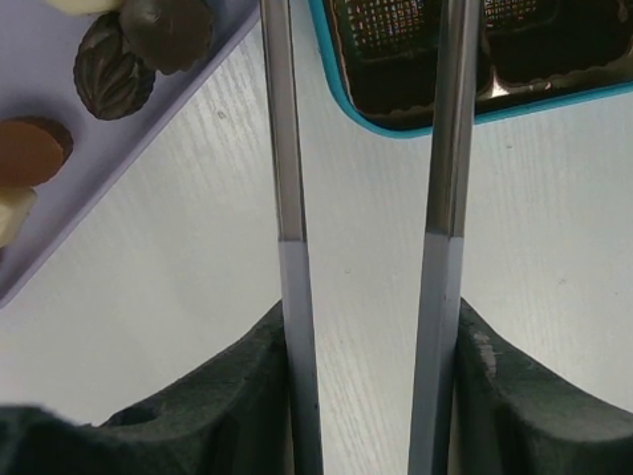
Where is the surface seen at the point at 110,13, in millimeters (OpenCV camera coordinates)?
(-66, -73, 192)

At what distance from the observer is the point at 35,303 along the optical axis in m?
0.27

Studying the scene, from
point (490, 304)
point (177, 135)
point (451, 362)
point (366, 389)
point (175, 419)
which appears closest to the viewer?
point (175, 419)

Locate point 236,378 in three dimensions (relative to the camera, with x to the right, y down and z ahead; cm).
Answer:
(-1.2, 2.2, 9.1)

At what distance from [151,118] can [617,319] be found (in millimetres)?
234

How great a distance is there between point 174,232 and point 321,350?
0.09 m

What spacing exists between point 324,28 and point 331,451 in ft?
0.78

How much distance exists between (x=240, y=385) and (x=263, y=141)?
152 mm

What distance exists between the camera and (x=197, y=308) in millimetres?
267

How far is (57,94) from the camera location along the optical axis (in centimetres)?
21.5

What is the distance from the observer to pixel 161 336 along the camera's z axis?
27.5cm

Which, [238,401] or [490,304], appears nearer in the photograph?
[238,401]

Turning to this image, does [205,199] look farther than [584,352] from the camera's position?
No

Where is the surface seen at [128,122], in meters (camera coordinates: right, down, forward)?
(-0.069, -0.042, 0.220)

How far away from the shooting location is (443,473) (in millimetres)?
109

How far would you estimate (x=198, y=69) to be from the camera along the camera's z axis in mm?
202

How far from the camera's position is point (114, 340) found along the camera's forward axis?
27.6cm

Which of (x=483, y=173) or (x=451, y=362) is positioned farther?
(x=483, y=173)

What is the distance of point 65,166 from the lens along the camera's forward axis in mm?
229

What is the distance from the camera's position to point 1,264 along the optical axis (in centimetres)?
24.7

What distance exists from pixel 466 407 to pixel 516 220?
0.553ft

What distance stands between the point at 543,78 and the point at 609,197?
10.3 centimetres

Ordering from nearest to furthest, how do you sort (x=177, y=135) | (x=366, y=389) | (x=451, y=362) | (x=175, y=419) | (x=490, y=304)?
(x=175, y=419)
(x=451, y=362)
(x=177, y=135)
(x=490, y=304)
(x=366, y=389)
